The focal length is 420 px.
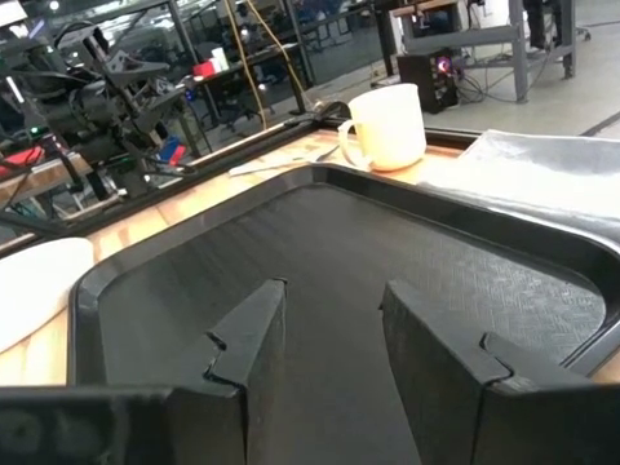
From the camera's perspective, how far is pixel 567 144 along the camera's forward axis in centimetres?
40.7

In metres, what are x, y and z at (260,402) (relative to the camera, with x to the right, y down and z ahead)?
(-0.008, 0.029, 0.071)

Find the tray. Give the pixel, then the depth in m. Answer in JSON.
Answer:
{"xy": [382, 270], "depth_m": 0.356}

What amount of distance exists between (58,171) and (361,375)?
5.107ft

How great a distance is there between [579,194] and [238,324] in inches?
14.75

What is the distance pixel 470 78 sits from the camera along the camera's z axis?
139.41 inches

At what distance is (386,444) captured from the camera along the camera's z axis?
8.56 inches

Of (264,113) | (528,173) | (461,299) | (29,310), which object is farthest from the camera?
(264,113)

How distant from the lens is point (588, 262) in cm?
28.0

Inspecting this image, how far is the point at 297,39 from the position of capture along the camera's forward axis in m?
4.28

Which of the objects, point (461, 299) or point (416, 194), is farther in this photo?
point (416, 194)

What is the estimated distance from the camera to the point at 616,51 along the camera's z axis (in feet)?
11.31

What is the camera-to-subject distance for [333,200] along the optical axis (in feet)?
1.69

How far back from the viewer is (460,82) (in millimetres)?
3518

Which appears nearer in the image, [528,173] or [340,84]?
[528,173]

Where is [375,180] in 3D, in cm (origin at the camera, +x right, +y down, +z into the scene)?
(7.4, -5.9, 47.9)

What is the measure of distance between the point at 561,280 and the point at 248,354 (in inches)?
11.15

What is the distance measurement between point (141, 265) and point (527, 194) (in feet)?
1.42
